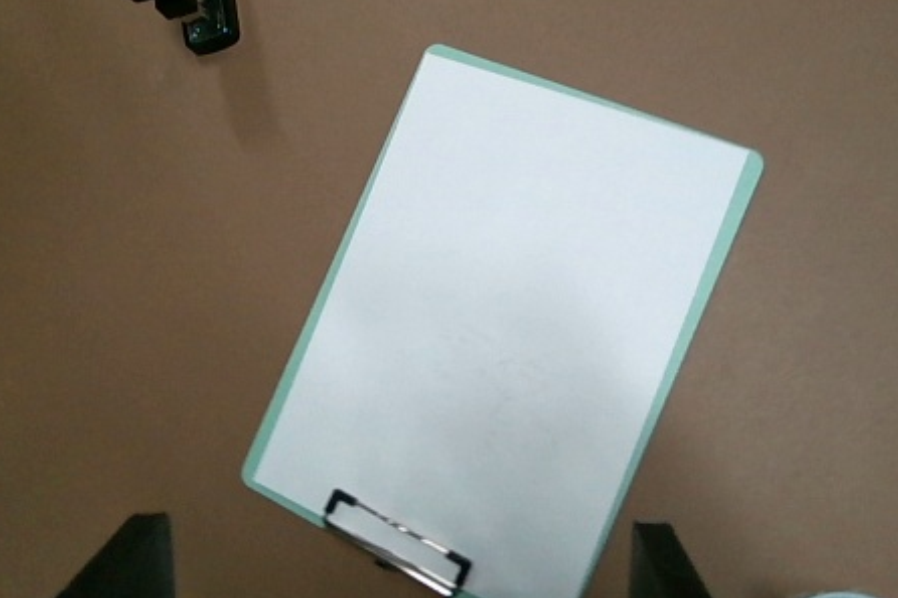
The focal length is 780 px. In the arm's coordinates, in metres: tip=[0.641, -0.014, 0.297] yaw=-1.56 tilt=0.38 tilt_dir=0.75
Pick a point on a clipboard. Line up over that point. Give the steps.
Clipboard: pixel (492, 343)
Spot straight below the gripper: (571, 436)
Offset right in the picture ~ -0.045 m
Offset up in the picture ~ 0.054 m
Picture right, in the arm's axes = (cos(yaw), sin(yaw)) = (cos(-1.56), sin(-1.56)) = (0.011, -1.000)
Picture up, in the arm's axes = (-sin(yaw), cos(yaw)) = (1.000, 0.011)
Move = offset right * picture right + offset up * picture up = -0.045 * (0.011, -1.000) + 0.054 * (1.000, 0.011) = (0.054, 0.046) m
Goal = tip + move = (0.641, -0.014) + (0.054, 0.046) = (0.695, 0.032) m
Length of the move = sqrt(0.054**2 + 0.046**2) = 0.071 m
Lined up before the move (within 0.02 m)? 0.071 >= 0.02, so no
